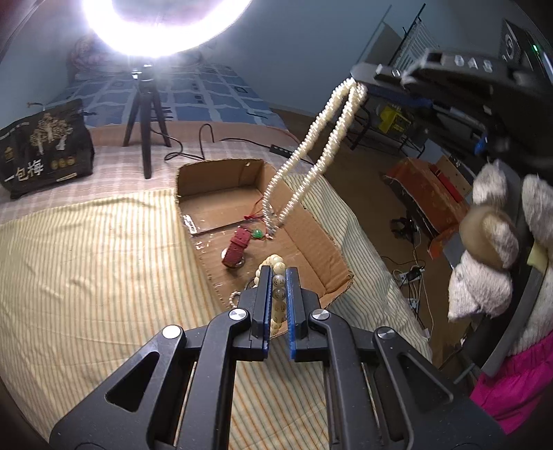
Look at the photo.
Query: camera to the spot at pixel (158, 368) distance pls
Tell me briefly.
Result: Depth: 1.7 inches.
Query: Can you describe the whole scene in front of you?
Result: An open cardboard box holding a few small items, including something red, sits on a bed or table covered with striped and patterned cloth. A beaded strand hangs above the box, and black gripper parts reach in from the bottom and right. Behind it are a bright light on a small tripod, a black bag on the left and a cluttered floor on the right.
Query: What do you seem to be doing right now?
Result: Handling a beaded strand over a box
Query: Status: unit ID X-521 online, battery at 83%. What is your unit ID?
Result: X-521
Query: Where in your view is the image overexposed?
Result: At the bright light near the top
